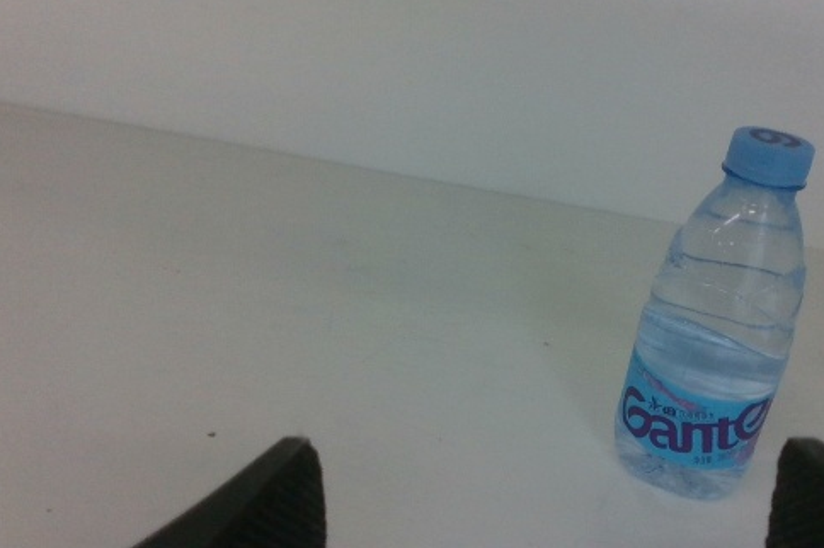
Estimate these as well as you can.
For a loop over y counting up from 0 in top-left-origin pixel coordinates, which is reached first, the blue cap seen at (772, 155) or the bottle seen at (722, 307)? The blue cap
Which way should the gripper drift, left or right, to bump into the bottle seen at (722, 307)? Right
